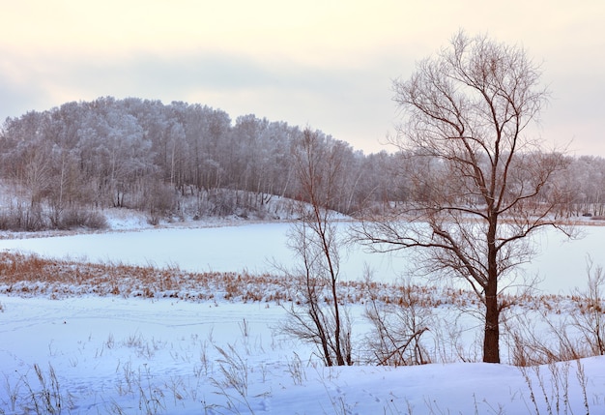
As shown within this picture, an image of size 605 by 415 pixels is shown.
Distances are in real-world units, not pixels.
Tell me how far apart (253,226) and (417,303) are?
37.3 metres

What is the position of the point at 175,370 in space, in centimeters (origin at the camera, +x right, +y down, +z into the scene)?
(-239, 307, 748)

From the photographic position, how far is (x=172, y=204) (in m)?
53.6

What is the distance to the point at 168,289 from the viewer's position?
48.5 feet

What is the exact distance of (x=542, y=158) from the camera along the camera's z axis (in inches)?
329

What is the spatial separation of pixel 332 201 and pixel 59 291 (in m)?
11.4

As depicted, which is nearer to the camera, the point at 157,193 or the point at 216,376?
the point at 216,376

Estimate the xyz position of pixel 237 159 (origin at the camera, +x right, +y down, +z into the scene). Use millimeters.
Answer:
(-11180, -8282, 68250)

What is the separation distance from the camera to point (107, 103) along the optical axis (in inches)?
2899

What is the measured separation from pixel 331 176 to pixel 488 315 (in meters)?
4.66

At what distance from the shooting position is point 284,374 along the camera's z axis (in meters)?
6.05

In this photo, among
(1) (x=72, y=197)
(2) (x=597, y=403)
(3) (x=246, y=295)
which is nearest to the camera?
(2) (x=597, y=403)

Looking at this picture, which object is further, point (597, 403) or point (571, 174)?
point (571, 174)

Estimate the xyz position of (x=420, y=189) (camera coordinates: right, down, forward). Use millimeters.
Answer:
(2741, -425, 9219)

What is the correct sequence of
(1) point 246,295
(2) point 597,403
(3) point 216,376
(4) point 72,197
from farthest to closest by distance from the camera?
(4) point 72,197 → (1) point 246,295 → (3) point 216,376 → (2) point 597,403

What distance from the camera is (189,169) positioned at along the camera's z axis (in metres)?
67.9

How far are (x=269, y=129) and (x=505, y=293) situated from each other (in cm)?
6843

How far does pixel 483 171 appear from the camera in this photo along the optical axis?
9891 millimetres

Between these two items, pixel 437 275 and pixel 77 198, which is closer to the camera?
pixel 437 275

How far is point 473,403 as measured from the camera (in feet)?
13.9

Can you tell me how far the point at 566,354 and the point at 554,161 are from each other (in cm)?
408

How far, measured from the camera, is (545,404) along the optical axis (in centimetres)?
409

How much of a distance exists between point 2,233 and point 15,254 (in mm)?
17382
